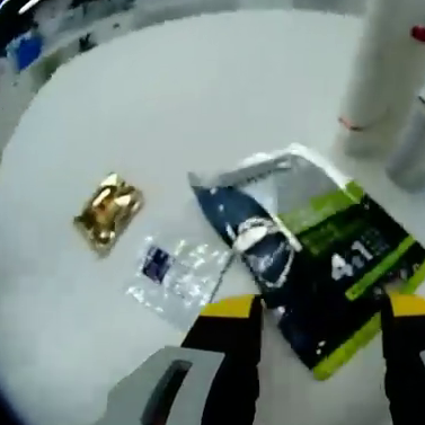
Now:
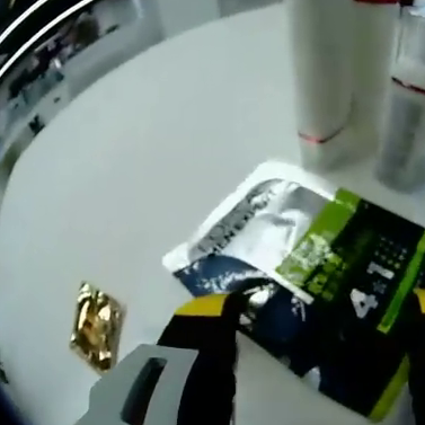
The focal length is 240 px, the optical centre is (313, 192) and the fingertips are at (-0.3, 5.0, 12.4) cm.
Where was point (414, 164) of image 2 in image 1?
[418, 169]
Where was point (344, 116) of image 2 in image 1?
[378, 115]
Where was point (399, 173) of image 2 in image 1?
[405, 172]
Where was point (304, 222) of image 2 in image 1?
[313, 194]
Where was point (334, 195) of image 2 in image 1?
[343, 185]
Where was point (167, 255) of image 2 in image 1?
[192, 176]
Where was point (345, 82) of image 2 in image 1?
[385, 92]
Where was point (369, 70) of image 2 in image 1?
[406, 89]
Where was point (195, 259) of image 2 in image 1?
[215, 186]
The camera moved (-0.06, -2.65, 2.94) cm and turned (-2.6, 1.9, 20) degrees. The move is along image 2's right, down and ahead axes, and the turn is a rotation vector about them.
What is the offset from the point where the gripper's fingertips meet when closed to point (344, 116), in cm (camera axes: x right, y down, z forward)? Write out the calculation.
Match in image 1: (378, 115)
Lens distortion: too large to triangulate
Estimated depth ≈ 15.2 cm
Right of the camera ≈ 2.0 cm
Down from the camera ≈ -5.0 cm
From the fingertips = (right, down, depth) - fingertips = (2.0, -5.0, 15.2) - (-0.3, 5.0, 12.4) = (2.3, -10.0, 2.8) cm
Would closing now pinch that exact spot? no
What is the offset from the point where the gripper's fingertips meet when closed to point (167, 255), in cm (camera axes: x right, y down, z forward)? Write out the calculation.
Match in image 1: (192, 176)
Lens distortion: too large to triangulate
Estimated depth ≈ 13.8 cm
Right of the camera ≈ -10.1 cm
Down from the camera ≈ 4.3 cm
From the fingertips = (right, down, depth) - fingertips = (-10.1, 4.3, 13.8) - (-0.3, 5.0, 12.4) = (-9.8, -0.7, 1.4) cm
Would closing now pinch that exact spot? no
